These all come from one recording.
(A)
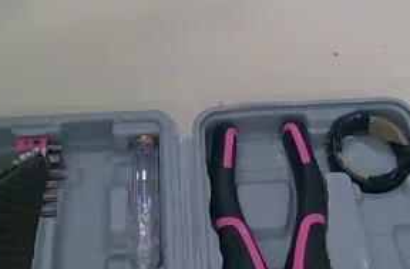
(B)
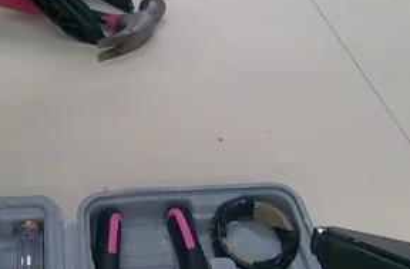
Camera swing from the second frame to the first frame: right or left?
left
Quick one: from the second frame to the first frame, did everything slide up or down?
up
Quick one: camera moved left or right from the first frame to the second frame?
right
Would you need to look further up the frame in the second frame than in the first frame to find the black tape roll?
no
